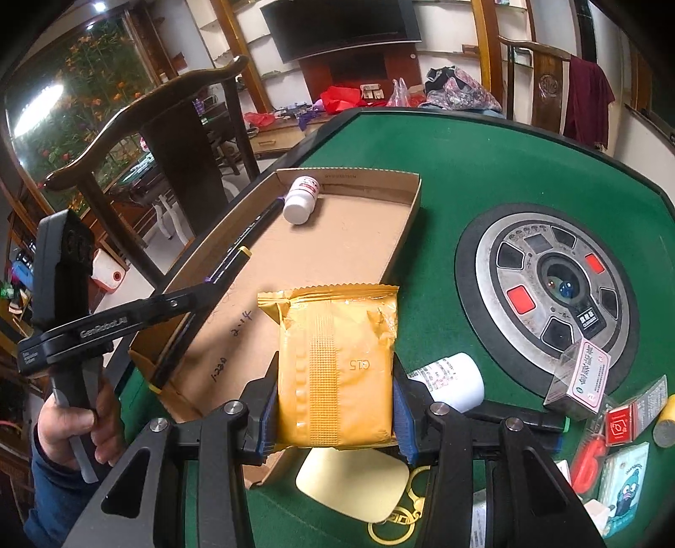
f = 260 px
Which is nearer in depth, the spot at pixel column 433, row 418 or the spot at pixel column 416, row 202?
spot at pixel column 433, row 418

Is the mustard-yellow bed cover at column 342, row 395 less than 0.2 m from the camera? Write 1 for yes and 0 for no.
not found

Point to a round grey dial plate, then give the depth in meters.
column 553, row 291, 0.173 m

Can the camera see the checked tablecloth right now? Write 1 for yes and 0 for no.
0

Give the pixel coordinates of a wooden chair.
column 168, row 127

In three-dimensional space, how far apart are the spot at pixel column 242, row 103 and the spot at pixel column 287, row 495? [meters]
3.193

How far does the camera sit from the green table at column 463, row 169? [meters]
0.303

